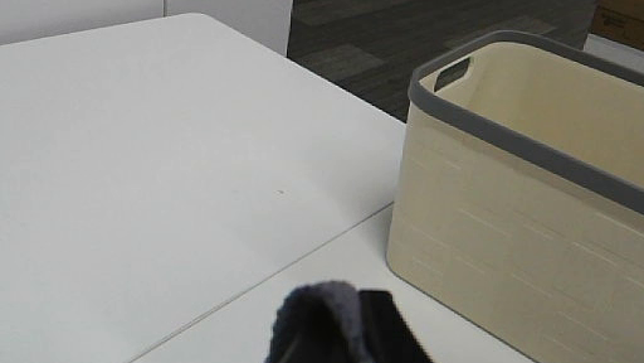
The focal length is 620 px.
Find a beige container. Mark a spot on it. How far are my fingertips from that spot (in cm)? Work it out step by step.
Where the fingertips would meet: at (349, 336), depth ≈ 12.1 cm
Beige container: at (574, 207), depth ≈ 48.0 cm
Ahead = object depth − fingertip depth = 48.0 − 12.1 = 35.9 cm
Right of the fingertips ≈ 17.3 cm
Down from the fingertips ≈ -0.5 cm
Distance = √(ahead² + right² + down²) = √(35.9² + 17.3² + (-0.5)²) = 39.9 cm
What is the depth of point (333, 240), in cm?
67.3
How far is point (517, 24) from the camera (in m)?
3.604
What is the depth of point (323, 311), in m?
0.105
